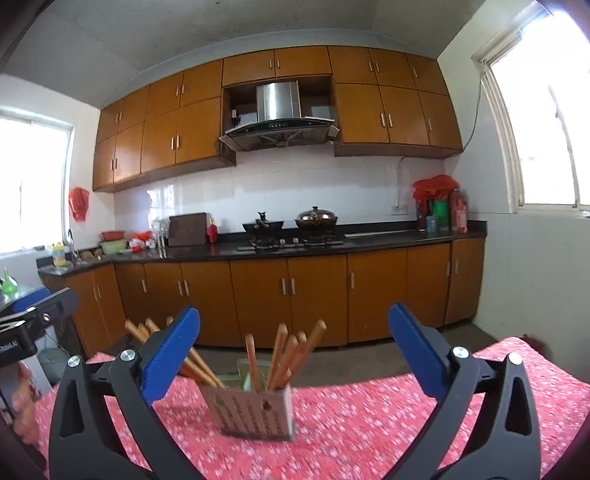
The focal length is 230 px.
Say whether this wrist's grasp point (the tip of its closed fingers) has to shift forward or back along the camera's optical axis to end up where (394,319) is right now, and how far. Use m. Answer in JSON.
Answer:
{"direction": "back", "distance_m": 0.027}

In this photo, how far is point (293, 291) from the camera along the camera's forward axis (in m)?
1.44

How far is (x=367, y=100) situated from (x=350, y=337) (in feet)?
5.81

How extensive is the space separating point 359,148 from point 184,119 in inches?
58.05

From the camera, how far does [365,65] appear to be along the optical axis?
1423 millimetres

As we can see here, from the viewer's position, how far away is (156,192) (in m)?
2.03

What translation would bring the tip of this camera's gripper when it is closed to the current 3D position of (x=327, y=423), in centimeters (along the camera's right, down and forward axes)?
(5.6, 28.6, 17.2)

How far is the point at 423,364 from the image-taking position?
0.07m

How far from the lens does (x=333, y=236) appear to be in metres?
1.84

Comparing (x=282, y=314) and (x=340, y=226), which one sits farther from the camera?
(x=340, y=226)

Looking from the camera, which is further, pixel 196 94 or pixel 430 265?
pixel 196 94

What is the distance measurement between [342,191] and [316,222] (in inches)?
20.52

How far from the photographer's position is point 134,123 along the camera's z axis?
1579 millimetres

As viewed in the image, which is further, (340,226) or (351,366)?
(340,226)

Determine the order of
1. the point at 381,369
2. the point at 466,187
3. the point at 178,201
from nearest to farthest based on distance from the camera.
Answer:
the point at 381,369 → the point at 466,187 → the point at 178,201

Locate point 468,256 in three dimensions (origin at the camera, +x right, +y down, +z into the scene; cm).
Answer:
(130.3, 12.0, 134.0)

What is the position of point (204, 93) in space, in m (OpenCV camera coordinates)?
(-0.762, -1.232, 1.521)

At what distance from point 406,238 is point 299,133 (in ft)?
3.65

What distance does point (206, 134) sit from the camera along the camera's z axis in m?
1.56

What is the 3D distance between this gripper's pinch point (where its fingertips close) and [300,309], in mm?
1391

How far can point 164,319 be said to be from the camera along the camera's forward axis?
5.019 feet

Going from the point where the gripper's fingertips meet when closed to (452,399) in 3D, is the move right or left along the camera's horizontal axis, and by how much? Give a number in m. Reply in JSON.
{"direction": "right", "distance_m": 0.046}

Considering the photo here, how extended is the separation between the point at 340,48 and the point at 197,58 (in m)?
1.36

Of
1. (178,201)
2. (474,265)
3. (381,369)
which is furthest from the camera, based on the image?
(178,201)

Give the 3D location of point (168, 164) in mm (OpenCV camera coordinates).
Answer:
(-1045, -628, 1606)

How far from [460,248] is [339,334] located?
1.08 m

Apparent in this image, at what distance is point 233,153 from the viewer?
1.87 metres
